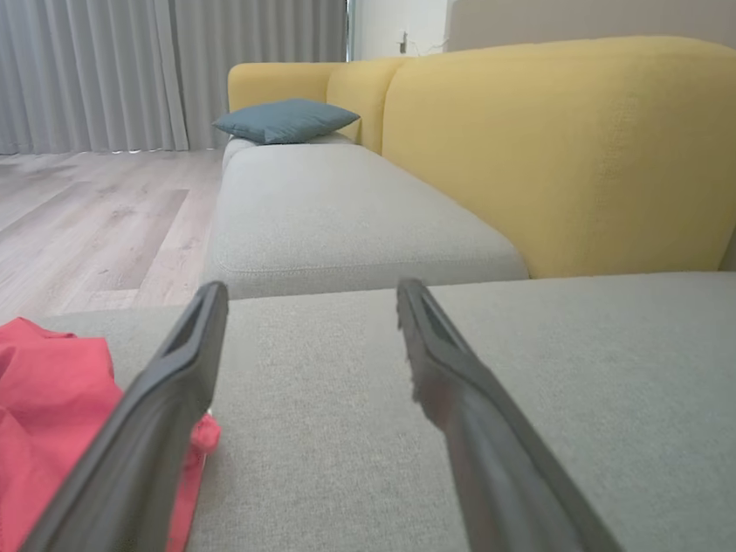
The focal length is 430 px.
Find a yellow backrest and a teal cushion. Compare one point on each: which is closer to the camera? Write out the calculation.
Yellow backrest: at (587, 140), depth ≈ 64.6 cm
Teal cushion: at (292, 120), depth ≈ 170.8 cm
Compare the depths: 64.6 < 170.8
Closer to the camera: yellow backrest
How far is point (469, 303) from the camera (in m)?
0.477
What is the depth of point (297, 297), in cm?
52.1
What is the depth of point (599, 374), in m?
0.352
